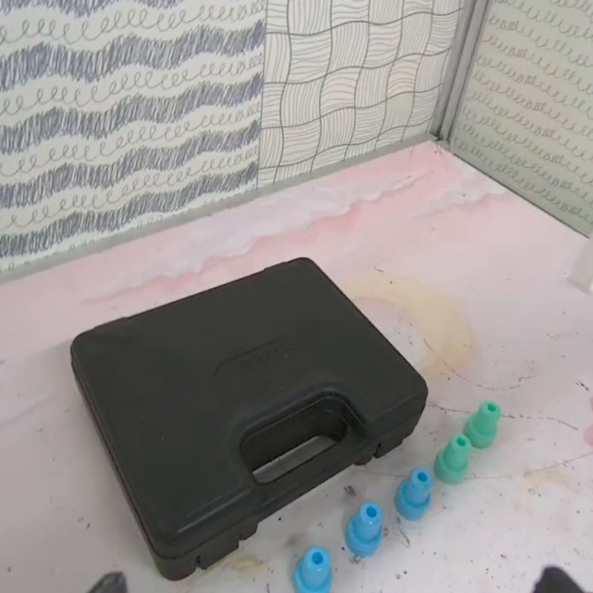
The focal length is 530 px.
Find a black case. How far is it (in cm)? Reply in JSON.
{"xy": [251, 378], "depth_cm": 40.7}
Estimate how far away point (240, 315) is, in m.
0.452
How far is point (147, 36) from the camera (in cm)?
53.3
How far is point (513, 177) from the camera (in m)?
0.908
